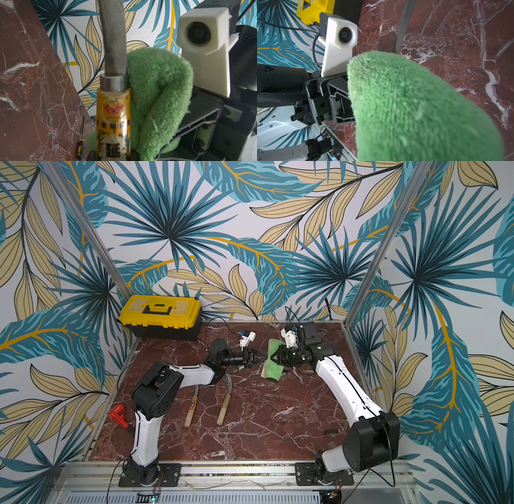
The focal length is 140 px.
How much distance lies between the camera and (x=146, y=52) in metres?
0.080

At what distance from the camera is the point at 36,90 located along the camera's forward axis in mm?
317

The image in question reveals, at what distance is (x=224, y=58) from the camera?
0.130 metres

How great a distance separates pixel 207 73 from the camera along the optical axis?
148mm

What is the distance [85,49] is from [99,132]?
53.2 cm

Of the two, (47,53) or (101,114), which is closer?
(101,114)

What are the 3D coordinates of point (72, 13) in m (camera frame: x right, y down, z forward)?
(-0.213, -0.234, 0.495)

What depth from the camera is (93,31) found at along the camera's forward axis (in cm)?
52.9

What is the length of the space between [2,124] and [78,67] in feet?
1.271

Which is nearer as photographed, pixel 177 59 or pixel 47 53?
pixel 177 59

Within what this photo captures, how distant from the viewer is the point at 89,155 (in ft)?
0.239

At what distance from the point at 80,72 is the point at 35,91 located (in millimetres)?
284

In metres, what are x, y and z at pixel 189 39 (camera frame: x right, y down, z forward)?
(0.054, -0.035, 0.131)

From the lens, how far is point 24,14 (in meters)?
0.357

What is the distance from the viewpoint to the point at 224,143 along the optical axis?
141 millimetres

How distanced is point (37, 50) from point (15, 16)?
93mm

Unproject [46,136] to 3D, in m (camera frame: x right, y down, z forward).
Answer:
(-0.193, 0.121, 0.308)

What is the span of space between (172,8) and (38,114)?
21.51 inches

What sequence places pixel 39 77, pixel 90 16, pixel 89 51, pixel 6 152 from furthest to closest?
pixel 89 51, pixel 90 16, pixel 39 77, pixel 6 152

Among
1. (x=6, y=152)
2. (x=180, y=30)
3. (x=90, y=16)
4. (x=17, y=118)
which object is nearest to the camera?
(x=180, y=30)

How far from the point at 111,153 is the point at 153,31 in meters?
0.547

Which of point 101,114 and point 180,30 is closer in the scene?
point 101,114

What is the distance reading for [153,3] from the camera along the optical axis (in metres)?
0.520
